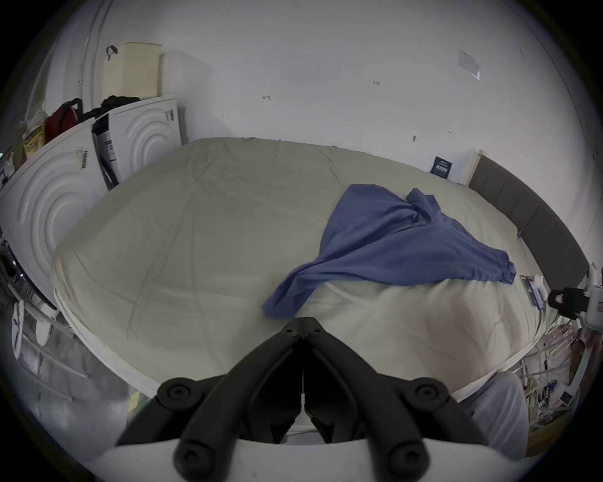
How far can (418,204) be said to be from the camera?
0.428 m

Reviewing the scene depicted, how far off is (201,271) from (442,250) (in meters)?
0.465

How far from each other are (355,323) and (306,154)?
2.300 ft

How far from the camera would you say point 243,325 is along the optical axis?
199mm

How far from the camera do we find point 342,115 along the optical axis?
34.77 inches

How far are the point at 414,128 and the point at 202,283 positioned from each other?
134.1cm

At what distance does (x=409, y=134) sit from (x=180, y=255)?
1323 mm

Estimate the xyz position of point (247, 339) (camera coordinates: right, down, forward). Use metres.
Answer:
(-0.065, 0.117, 0.187)

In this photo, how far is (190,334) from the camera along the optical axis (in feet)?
0.581

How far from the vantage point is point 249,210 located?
1.203 ft

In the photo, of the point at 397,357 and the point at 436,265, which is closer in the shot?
the point at 397,357

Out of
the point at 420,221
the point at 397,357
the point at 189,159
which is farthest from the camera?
the point at 189,159

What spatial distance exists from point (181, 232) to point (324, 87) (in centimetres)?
106.5

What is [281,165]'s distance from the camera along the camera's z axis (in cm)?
57.8

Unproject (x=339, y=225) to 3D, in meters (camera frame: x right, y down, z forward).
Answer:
(0.077, -0.033, 0.353)

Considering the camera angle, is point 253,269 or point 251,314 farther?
point 253,269

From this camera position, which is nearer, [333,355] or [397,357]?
[333,355]

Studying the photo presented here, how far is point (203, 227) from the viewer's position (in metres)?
0.316

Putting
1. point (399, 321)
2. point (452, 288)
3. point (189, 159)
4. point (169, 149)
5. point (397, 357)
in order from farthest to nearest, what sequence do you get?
point (169, 149) → point (189, 159) → point (452, 288) → point (399, 321) → point (397, 357)

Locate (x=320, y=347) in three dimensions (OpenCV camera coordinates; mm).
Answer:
(9, 50, 75)

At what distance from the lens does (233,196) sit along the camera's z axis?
400mm

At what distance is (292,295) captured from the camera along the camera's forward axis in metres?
0.235

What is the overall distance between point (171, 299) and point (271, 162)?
53.8 centimetres
